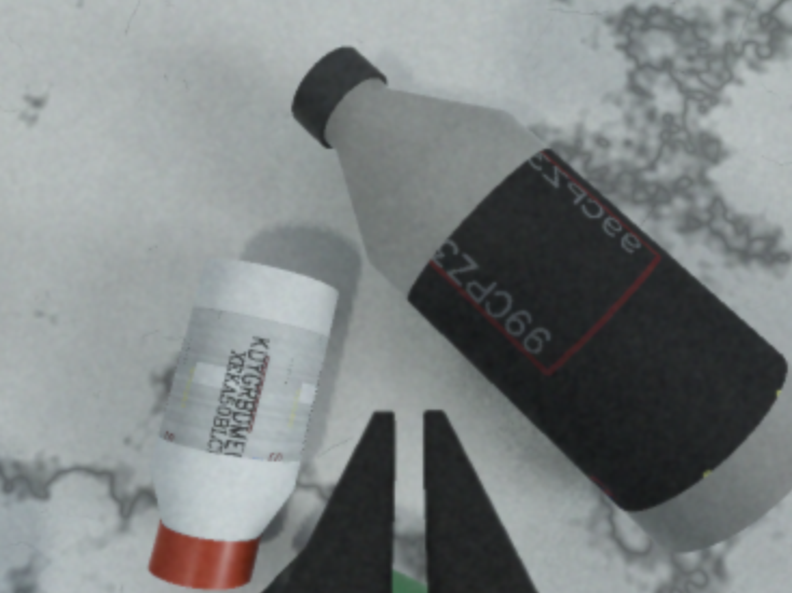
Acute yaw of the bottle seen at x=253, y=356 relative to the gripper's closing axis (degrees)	78
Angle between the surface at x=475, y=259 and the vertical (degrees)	63
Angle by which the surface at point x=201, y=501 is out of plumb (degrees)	64
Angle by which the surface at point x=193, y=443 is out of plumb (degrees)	77
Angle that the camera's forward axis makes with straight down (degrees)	11
